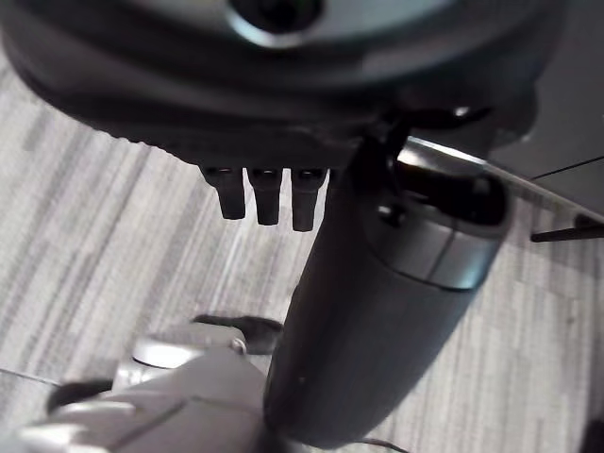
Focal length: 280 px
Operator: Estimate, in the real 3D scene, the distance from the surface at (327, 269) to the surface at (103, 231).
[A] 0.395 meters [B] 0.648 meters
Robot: B
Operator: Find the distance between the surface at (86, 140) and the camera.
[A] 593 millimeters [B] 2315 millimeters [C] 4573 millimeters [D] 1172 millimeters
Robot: A
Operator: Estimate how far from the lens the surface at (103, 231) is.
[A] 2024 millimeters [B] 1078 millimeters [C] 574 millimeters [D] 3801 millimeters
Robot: C
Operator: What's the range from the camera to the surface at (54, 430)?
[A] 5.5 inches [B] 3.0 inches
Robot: A
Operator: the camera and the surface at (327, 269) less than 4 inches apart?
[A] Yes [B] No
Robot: A
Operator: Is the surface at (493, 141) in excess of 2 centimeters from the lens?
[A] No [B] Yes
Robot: B
